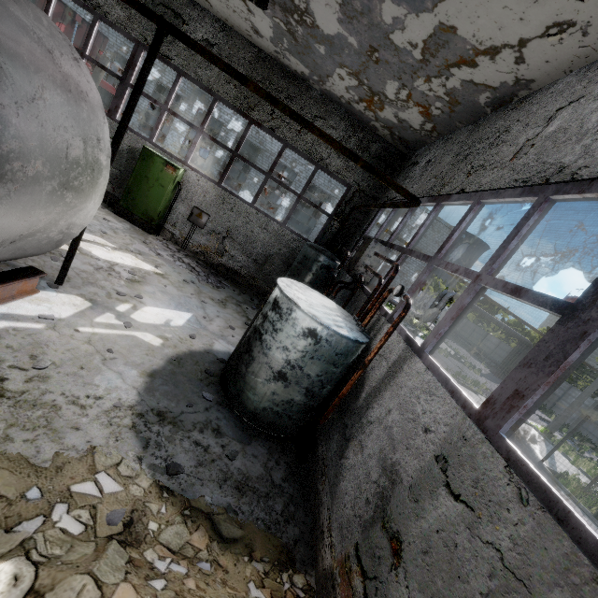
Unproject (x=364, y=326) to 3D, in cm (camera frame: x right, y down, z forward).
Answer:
(119, 50, 539)

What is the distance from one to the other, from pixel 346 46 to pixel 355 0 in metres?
1.43

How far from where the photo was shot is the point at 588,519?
10438 millimetres

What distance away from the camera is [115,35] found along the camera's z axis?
28609mm

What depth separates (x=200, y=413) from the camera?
4.61 meters

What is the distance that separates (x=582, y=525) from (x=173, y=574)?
3.03 meters

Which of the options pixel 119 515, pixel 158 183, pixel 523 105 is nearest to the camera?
pixel 119 515

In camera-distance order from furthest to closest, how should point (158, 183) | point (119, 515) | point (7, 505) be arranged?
point (158, 183) → point (119, 515) → point (7, 505)

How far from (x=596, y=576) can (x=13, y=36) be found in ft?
19.8

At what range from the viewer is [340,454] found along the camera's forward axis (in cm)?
428

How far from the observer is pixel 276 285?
16.8ft

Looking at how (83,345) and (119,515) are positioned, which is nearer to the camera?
(119,515)

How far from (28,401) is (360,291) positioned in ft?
19.9

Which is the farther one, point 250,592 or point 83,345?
point 83,345

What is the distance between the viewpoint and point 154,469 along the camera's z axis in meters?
3.48

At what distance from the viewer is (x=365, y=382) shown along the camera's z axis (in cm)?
470

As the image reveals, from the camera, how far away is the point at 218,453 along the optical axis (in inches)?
163

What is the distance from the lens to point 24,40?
119 inches

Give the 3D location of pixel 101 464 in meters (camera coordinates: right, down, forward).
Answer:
(-2.11, 1.77, 3.19)

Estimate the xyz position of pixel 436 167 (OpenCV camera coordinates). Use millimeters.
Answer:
(3203, -3051, 6949)

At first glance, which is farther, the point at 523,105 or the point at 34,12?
the point at 523,105

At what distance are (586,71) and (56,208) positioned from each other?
701cm

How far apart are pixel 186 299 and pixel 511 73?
7.78 m
